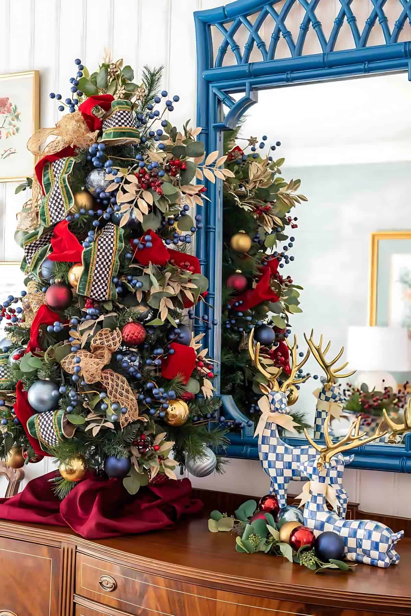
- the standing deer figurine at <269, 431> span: 38 centimeters
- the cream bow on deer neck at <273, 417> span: 10 centimeters
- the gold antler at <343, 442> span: 15 centimeters
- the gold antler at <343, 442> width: 8 centimeters
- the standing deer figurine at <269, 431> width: 21 centimeters
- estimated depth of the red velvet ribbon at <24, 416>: 207 centimeters
